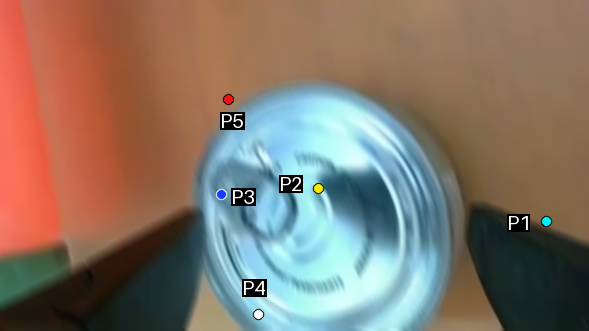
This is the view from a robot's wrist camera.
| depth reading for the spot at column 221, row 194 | 12.5 cm. |
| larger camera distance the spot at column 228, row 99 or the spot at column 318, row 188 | The spot at column 228, row 99. |
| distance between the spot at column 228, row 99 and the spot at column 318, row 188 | 8.4 cm. |
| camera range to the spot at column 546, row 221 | 13.1 cm. |
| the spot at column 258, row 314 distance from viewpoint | 12.4 cm. |
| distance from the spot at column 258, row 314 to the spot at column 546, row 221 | 8.9 cm. |
